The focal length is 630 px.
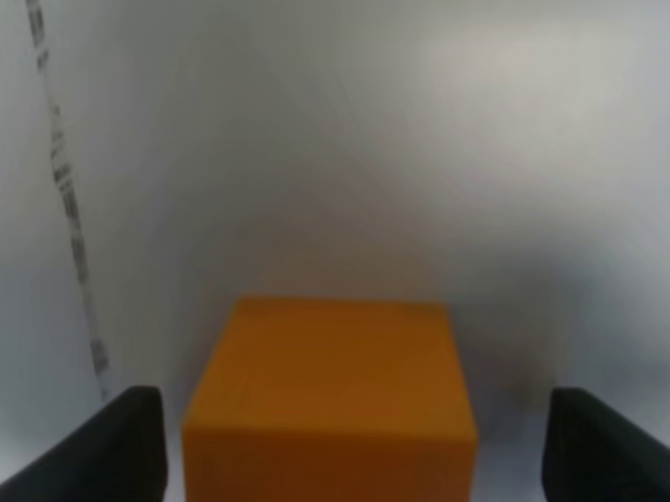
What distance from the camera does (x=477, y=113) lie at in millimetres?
102

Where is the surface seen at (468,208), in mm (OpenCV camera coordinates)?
(23, -7, 109)

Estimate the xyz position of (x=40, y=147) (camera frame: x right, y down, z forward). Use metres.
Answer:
(-0.050, -0.017, 0.108)

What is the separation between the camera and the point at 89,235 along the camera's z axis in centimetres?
11.4

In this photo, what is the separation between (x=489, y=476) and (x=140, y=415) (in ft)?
0.238

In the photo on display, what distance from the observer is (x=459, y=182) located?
107 mm

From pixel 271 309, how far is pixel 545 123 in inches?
2.20

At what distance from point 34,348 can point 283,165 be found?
0.204 feet

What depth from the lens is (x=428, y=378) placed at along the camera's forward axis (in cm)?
9.5

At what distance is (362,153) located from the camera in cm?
10.6

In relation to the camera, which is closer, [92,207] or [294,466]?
[294,466]

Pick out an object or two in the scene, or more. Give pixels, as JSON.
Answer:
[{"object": "orange cube", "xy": [329, 397]}]

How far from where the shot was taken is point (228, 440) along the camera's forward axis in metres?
0.085

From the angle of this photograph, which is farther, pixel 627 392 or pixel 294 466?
pixel 627 392

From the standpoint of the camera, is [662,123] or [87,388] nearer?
[662,123]

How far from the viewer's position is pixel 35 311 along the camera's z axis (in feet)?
0.398

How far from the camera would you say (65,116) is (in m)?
0.106
